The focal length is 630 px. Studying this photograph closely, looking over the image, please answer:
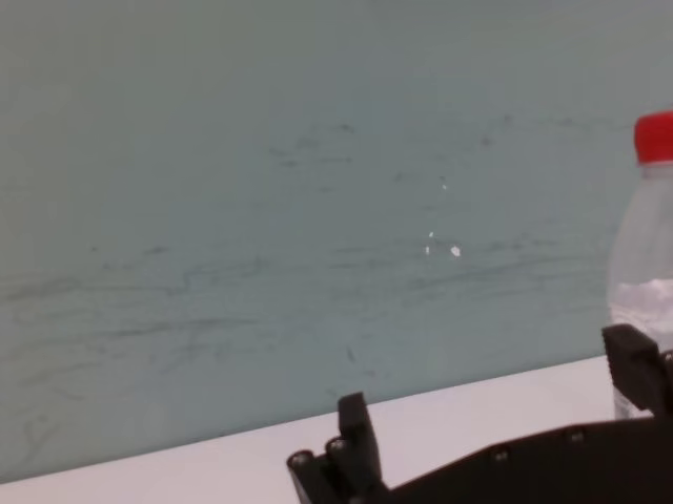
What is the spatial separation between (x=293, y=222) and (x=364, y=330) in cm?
11.4

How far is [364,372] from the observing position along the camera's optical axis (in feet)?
1.820

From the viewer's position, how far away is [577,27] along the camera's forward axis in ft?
1.803

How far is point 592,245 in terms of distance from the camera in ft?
1.938

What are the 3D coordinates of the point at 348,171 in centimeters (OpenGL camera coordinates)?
(0.4, 7.6, -52.2)

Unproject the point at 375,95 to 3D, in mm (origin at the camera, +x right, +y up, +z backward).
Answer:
(26, 138, -517)

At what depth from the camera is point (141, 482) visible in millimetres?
469

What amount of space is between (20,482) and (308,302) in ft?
0.854

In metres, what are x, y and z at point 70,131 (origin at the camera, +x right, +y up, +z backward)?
(-0.199, 0.096, -0.466)

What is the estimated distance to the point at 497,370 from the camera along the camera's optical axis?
1.930 feet

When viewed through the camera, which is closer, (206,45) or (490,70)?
(206,45)

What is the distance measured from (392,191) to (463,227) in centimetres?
7.3

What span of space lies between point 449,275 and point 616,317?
0.991ft

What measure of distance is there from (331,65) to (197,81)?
0.347 feet

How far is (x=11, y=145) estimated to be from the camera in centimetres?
45.7

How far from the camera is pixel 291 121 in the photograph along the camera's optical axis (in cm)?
50.4

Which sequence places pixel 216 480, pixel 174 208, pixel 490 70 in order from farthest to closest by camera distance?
1. pixel 490 70
2. pixel 174 208
3. pixel 216 480

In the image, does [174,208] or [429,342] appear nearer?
[174,208]

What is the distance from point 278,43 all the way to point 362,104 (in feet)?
0.266

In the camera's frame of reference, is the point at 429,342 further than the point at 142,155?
Yes

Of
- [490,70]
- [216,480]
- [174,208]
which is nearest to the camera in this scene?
[216,480]

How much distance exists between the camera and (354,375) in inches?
21.77

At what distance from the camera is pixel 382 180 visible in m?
0.530
